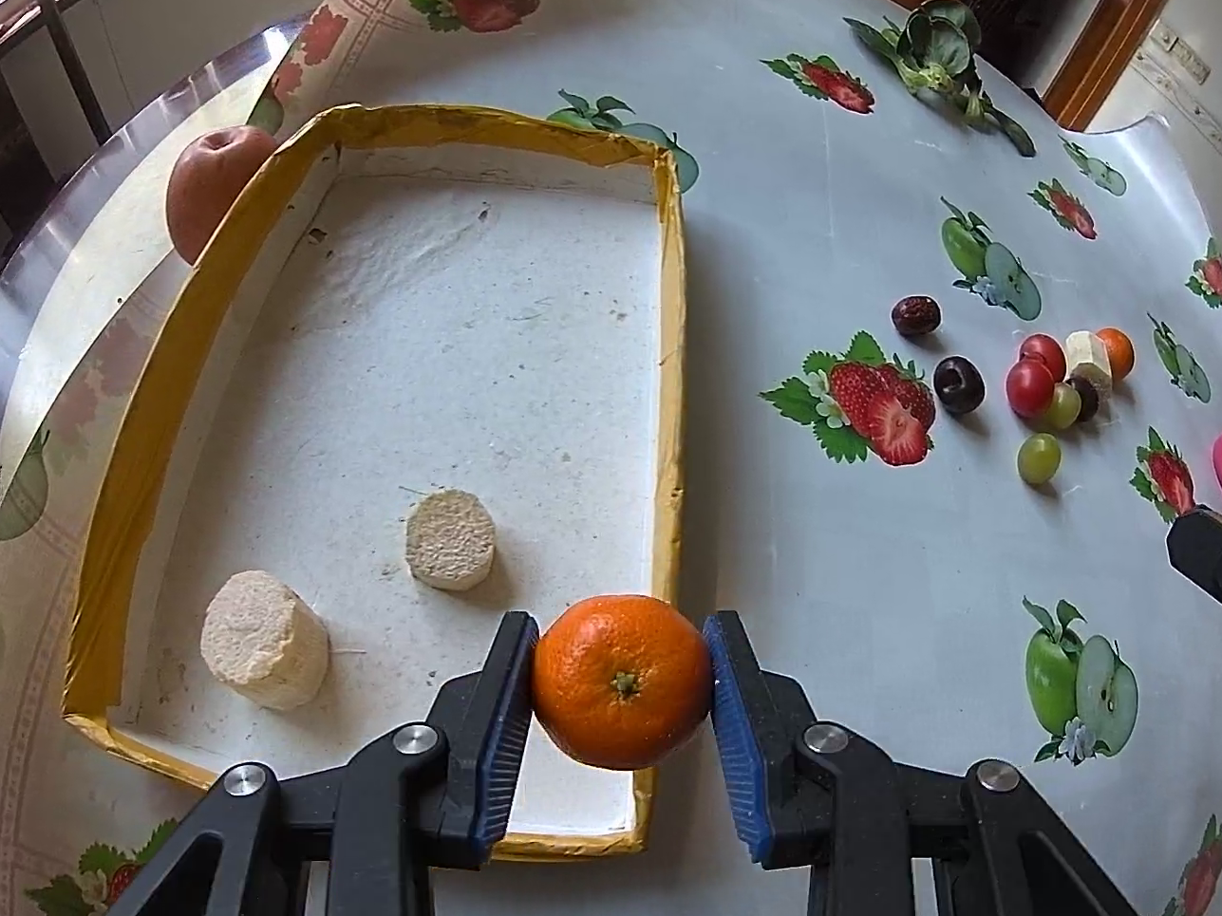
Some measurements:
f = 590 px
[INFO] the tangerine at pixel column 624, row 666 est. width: 3 centimetres
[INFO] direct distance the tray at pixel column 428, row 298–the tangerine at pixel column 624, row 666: 20 centimetres
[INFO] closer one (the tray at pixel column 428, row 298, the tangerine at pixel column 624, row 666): the tangerine
